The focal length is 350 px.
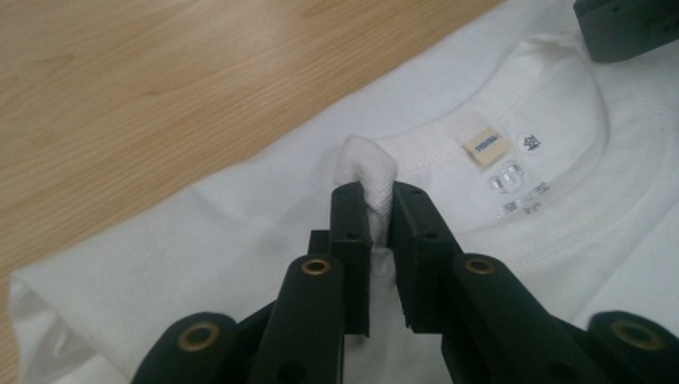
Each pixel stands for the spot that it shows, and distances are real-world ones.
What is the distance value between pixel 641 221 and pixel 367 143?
10.5cm

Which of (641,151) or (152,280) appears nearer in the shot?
(152,280)

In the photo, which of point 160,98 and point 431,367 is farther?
point 160,98

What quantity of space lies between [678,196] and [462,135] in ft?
0.27

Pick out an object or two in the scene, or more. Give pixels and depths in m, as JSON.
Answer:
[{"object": "small tan label", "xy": [486, 146], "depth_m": 0.137}]

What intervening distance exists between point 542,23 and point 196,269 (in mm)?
196

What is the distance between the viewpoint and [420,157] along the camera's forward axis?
4.86 inches

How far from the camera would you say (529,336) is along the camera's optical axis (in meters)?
0.05

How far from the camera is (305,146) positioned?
126 mm

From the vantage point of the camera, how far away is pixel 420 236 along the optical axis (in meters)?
0.07

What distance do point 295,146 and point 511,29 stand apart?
0.13 meters

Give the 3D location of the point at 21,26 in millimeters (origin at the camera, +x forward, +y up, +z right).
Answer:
(183, 87, -168)

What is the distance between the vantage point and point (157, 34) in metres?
0.18

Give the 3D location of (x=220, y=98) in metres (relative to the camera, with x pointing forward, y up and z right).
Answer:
(0.159, 0.043, -0.054)

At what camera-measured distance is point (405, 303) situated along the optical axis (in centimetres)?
8.1

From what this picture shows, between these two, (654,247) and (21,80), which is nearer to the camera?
(654,247)

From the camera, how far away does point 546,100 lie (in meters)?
0.15

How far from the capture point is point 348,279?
0.07 metres
